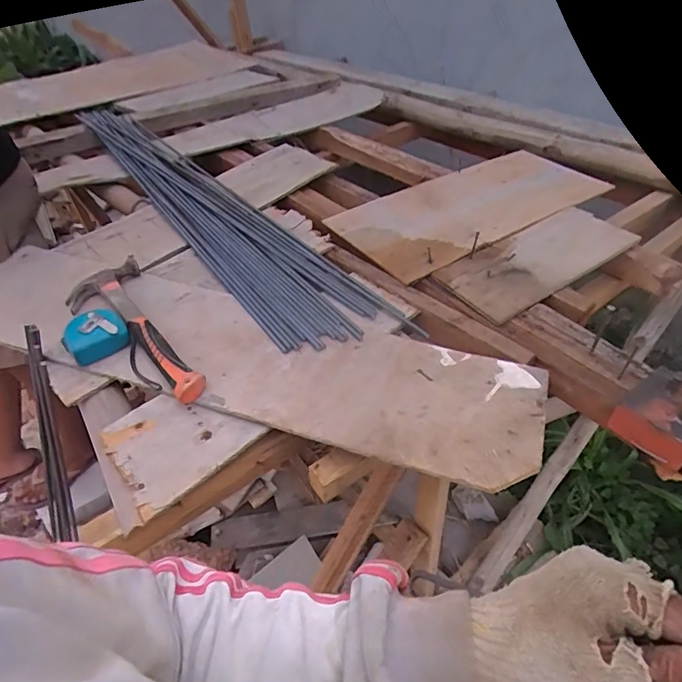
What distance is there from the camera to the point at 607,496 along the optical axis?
1.684 meters

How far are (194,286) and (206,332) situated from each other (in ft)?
0.377

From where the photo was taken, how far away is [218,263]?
2.718ft

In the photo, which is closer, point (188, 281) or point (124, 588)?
point (124, 588)

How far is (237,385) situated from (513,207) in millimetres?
654

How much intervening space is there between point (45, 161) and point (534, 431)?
1.197m

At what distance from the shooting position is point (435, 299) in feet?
2.508

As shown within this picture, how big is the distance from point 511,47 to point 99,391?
1.696 meters

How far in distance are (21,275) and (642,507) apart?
1915 millimetres

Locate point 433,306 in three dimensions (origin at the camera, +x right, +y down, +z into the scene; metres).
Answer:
(0.144, -0.054, 0.746)

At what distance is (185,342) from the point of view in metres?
0.701

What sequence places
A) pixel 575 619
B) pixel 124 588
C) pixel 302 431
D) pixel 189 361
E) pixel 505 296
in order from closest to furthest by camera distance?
pixel 575 619 < pixel 124 588 < pixel 302 431 < pixel 189 361 < pixel 505 296

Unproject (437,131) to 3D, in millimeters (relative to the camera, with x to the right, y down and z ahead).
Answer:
(302, -654, 1502)

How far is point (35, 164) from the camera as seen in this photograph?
3.716ft

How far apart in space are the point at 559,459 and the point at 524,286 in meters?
0.745

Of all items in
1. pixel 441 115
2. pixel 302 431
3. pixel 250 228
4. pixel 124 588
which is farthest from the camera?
pixel 441 115

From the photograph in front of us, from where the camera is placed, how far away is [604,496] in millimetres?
1685

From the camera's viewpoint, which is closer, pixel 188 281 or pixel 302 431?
pixel 302 431

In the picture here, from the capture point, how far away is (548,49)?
1.524m

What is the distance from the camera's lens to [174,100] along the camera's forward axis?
1456 mm

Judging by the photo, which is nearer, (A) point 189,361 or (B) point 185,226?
(A) point 189,361

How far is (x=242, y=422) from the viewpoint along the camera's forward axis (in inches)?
23.58

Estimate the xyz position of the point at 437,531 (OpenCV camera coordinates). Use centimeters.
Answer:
(21.6, 42.5, 107.4)
